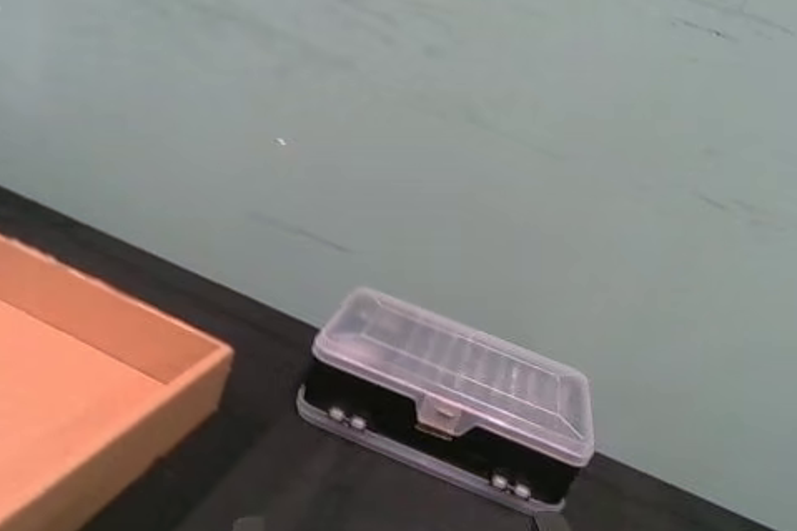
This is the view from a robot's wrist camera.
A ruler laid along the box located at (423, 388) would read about 6 inches.
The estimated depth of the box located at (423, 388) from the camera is 13 inches.
